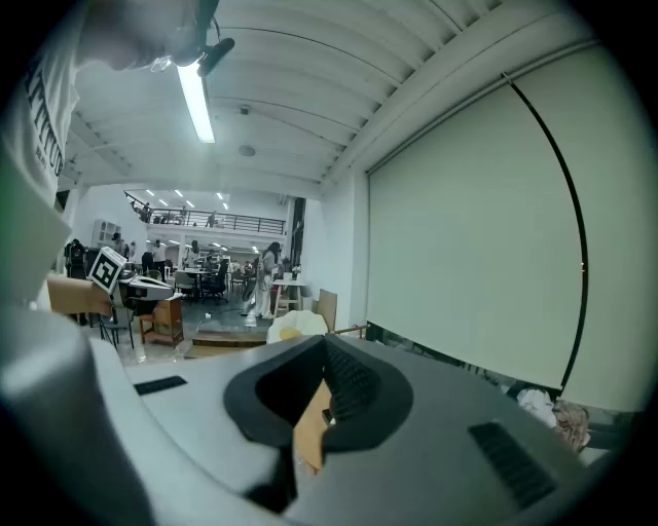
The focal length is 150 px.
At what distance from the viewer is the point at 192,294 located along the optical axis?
3394 millimetres

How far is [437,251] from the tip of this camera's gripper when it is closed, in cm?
125.5

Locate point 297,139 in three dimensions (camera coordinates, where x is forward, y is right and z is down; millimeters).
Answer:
(1708, -364, -1579)

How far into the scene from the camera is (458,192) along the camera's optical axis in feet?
2.816

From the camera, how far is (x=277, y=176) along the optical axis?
2522mm

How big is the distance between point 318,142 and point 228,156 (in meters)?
1.425

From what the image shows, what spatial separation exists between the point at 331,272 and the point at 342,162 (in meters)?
1.573

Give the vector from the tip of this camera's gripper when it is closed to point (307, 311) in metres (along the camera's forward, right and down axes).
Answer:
(2.361, -0.284, 0.794)

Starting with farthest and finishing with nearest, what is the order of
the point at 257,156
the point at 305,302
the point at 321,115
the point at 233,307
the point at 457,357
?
the point at 233,307
the point at 305,302
the point at 257,156
the point at 321,115
the point at 457,357

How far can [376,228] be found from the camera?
170.5cm

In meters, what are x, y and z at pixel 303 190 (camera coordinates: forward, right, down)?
(2.721, -0.404, -1.294)

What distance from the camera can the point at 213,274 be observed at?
360.5cm

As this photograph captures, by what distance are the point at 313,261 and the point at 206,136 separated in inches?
104.50

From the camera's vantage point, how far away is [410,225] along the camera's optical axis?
1270 mm

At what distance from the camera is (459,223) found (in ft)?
2.840

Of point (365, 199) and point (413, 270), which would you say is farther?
point (365, 199)

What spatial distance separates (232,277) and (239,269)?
312 mm

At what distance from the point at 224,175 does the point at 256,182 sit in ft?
1.917

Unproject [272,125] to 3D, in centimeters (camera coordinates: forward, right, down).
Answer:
(146.3, -63.0, -161.3)

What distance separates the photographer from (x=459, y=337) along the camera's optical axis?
0.788 meters

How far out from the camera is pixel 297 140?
1.730 metres

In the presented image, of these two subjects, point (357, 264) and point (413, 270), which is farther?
point (357, 264)

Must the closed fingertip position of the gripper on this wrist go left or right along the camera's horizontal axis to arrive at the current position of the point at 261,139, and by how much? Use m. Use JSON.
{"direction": "left", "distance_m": 0.842}

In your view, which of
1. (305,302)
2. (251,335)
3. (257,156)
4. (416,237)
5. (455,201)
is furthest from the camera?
(305,302)

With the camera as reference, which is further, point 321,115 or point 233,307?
point 233,307

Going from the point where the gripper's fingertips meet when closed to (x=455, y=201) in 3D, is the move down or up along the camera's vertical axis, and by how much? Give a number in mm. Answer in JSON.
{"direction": "up", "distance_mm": 471}

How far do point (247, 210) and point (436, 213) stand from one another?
4.869 metres
